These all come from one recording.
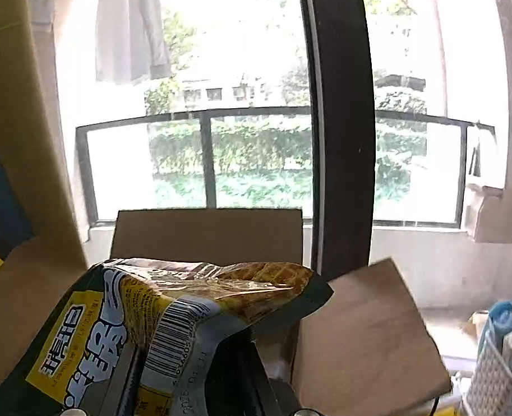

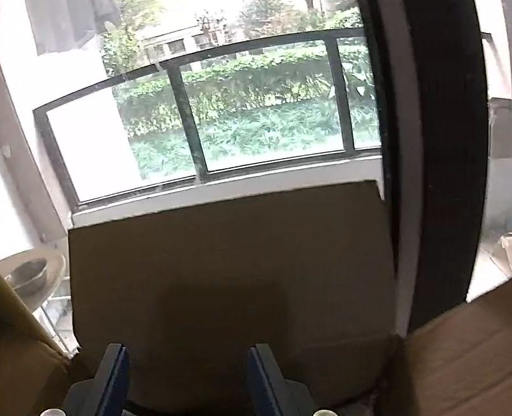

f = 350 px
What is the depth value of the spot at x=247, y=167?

About 1740 mm.

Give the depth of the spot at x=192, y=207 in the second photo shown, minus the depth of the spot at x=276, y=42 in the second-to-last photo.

-1444 mm.

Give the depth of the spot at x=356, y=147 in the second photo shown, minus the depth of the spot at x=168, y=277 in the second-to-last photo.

1604 mm.

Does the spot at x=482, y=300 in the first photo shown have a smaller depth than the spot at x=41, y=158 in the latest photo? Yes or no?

No.

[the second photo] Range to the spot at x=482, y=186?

About 223 mm.

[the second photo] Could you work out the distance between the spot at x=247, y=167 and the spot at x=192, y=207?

About 1486 mm.

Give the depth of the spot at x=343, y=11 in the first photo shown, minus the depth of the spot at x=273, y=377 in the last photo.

268 mm.

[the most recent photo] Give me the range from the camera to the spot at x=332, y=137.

About 1709 mm.

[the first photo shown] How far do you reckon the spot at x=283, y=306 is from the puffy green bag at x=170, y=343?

About 37 mm.

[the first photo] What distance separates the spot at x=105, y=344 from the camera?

About 118 mm.

